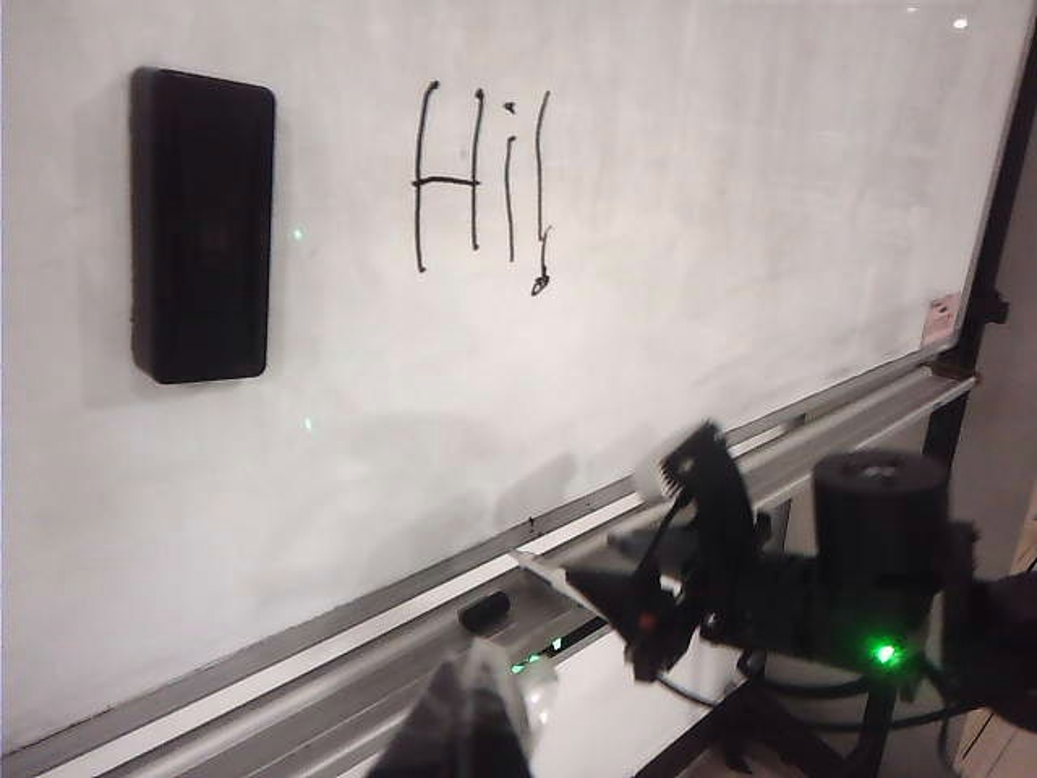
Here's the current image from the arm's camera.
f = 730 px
What's the 3D distance the whiteboard tray at (843, 427) to the black eraser at (203, 226)?
A. 19.2 centimeters
B. 36.8 centimeters
C. 10.0 centimeters
D. 70.6 centimeters
Answer: D
what depth is the black eraser at
A. 30.4 centimeters
B. 16.9 centimeters
Answer: A
Estimate the distance from the camera to the whiteboard tray.
A. 167.7 centimeters
B. 81.2 centimeters
Answer: B
How long is the black eraser?
A. 26.6 centimeters
B. 12.5 centimeters
C. 56.7 centimeters
Answer: B
